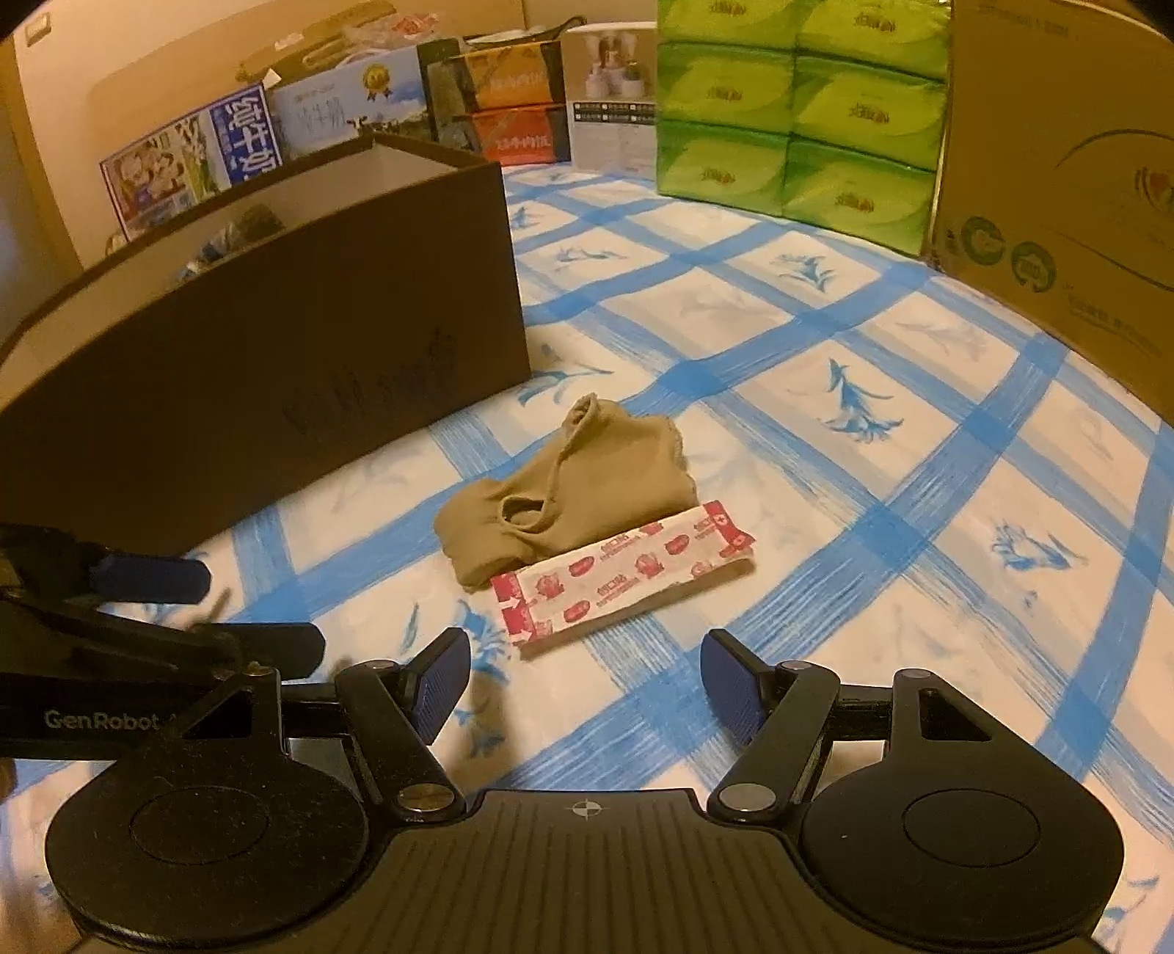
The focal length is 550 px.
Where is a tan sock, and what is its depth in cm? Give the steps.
Pixel: (613, 472)
Edge pixels: (434, 529), (679, 436)
Size in the image = √((679 - 434)² + (529 - 436)²) = 262 px
True size ≈ 10.3 cm
Depth = focal length × true size / size in the image = 550 × 10.3 / 262 = 21.6 cm
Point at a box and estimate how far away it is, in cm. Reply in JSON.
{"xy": [161, 409], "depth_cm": 17.5}
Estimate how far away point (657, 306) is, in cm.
32.2
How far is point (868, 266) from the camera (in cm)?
34.5
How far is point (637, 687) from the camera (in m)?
0.17
